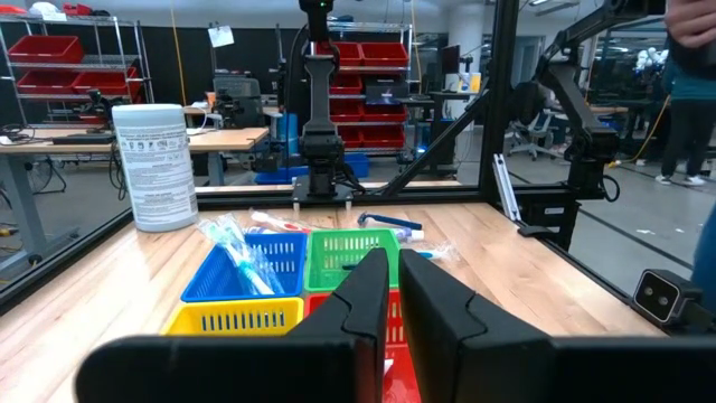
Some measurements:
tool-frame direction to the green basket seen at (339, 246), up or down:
down
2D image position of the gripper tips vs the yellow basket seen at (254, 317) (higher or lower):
higher
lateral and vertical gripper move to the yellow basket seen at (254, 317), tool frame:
left 11cm, then down 15cm
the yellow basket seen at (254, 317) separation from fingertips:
26cm
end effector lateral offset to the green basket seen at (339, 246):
left 4cm
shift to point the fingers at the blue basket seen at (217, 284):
left 17cm, then down 16cm
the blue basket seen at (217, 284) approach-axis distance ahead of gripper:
25cm
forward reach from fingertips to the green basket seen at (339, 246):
35cm
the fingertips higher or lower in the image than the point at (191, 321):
higher
